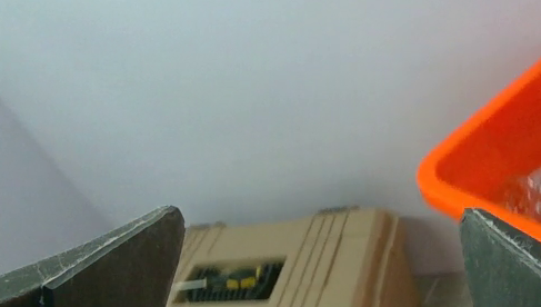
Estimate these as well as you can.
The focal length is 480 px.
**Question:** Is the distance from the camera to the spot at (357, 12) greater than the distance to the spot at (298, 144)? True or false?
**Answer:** false

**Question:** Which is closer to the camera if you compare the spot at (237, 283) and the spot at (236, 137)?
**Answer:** spot at (237, 283)

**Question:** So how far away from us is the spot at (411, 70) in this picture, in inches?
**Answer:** 23.9

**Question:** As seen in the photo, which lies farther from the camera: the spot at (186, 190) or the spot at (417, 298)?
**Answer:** spot at (186, 190)

